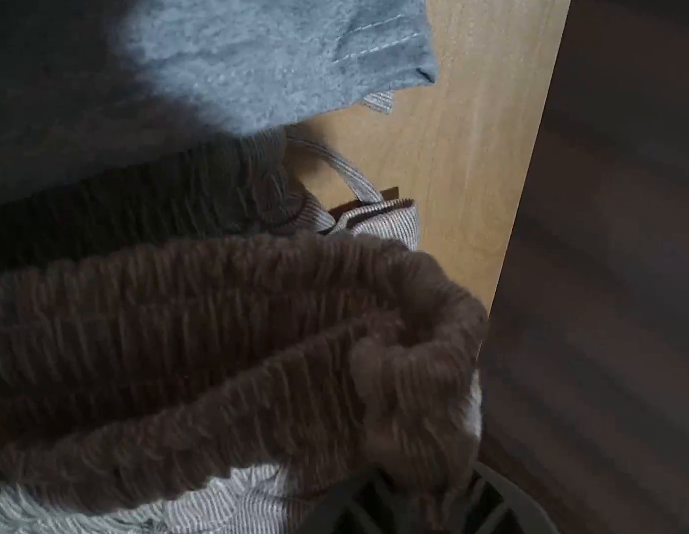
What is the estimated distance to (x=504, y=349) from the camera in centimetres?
106.2

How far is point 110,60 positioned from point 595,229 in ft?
2.713

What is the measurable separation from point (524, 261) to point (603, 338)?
0.718ft

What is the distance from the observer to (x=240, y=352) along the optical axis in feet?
0.409

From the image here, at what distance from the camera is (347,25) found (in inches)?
5.61

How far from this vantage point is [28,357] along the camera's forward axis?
113mm

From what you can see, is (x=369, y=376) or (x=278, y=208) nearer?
(x=369, y=376)

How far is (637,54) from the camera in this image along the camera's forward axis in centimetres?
64.5

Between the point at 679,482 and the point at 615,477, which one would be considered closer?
the point at 679,482

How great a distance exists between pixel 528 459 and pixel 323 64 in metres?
1.179

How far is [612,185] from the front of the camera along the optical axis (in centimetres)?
73.2

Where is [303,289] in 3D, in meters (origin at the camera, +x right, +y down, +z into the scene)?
(-0.011, 0.005, 0.127)

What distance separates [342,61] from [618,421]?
92.6 centimetres

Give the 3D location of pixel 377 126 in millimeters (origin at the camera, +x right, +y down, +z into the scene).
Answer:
(12, -54, 190)

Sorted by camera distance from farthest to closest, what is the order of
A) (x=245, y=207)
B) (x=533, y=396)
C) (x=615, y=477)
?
(x=533, y=396) → (x=615, y=477) → (x=245, y=207)

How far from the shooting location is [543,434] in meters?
1.025

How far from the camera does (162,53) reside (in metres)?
0.100

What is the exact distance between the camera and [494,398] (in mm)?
1144

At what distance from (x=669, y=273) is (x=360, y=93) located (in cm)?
72.1

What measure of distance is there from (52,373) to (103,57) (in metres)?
0.071

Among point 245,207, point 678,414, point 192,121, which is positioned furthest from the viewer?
point 678,414

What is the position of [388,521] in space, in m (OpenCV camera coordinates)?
(0.008, 0.051, 0.092)

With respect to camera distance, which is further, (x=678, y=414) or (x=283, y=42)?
(x=678, y=414)
